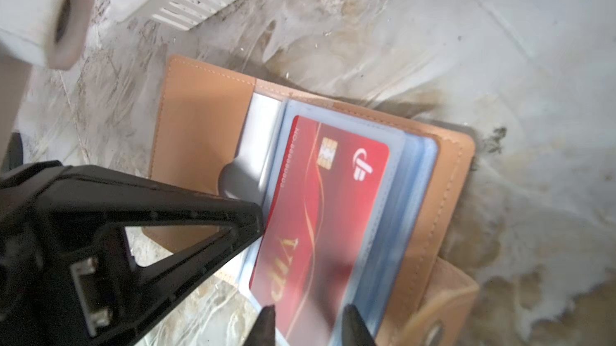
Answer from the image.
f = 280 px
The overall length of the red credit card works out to 8 centimetres.
